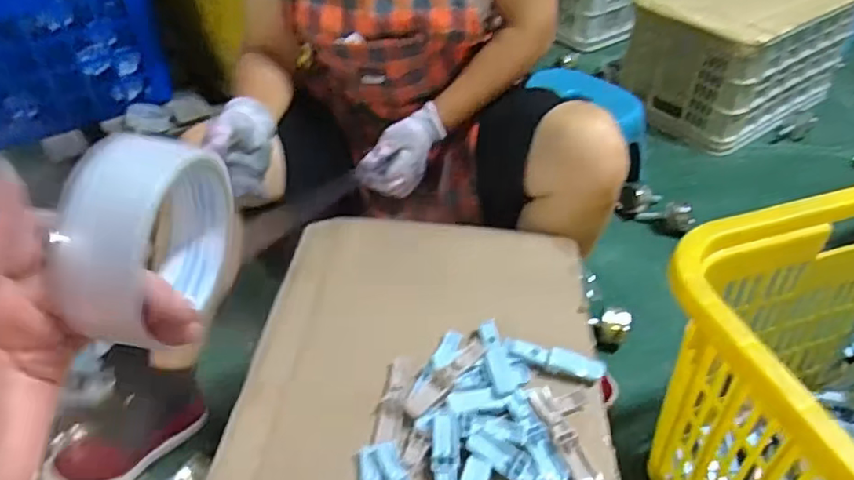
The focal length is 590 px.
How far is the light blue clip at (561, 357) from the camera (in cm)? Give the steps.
Opposite edges: (506, 349), (606, 372)
Physical span ≈ 10.2 cm
Span in pixels = √((606 - 506)² + (372 - 349)²) = 103 px
Distance from the camera = focal length × physical span / span in pixels = 590 × 10.2 / 103 = 58.4 cm
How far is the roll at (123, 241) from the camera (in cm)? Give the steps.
Opposite edges: (143, 134), (143, 348)
Physical span ≈ 9.2 cm
Span in pixels = 348 - 134 = 214 px
Distance from the camera = focal length × physical span / span in pixels = 590 × 9.2 / 214 = 25.4 cm
